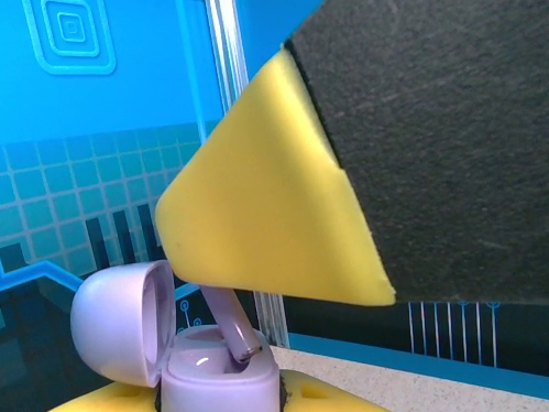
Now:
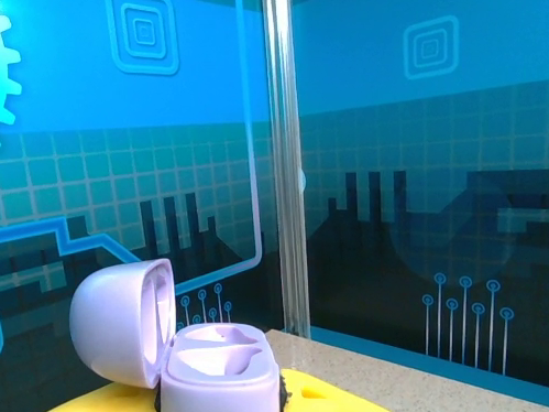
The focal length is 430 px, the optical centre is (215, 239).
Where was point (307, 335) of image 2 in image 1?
[286, 344]
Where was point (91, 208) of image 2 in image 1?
[27, 234]
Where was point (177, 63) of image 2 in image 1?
[114, 60]
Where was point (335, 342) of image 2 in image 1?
[315, 348]
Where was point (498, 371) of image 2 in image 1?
[490, 364]
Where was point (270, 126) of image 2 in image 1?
hidden
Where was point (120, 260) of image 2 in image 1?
[69, 286]
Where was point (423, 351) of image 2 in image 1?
[409, 350]
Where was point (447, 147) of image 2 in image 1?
hidden
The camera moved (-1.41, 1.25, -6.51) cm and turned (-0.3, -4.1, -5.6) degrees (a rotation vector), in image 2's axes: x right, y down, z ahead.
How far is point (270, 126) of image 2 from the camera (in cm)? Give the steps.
Same point in image 1: hidden, so can't triangulate
Depth by eye ≈ 80.0 cm
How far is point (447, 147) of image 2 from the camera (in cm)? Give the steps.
Same point in image 1: hidden, so can't triangulate
Depth by eye ≈ 62.3 cm
